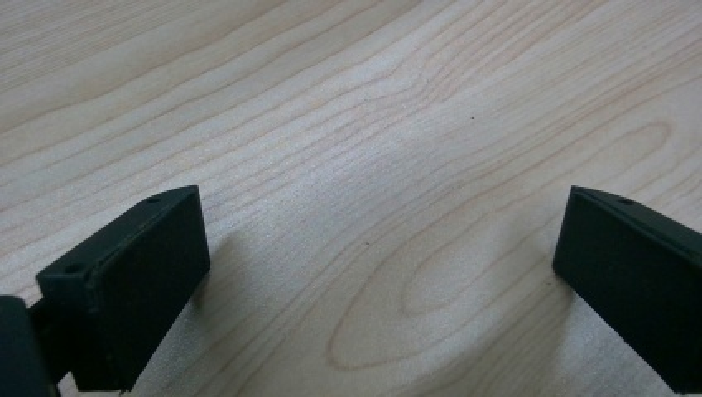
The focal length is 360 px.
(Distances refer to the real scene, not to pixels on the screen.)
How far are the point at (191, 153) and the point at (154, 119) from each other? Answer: 25 mm
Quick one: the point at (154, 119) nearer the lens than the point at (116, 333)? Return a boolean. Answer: False
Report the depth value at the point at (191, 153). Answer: 147 mm
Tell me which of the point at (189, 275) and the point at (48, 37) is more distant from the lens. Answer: The point at (48, 37)
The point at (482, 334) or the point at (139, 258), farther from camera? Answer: The point at (482, 334)
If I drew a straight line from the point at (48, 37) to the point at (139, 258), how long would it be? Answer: 178 mm
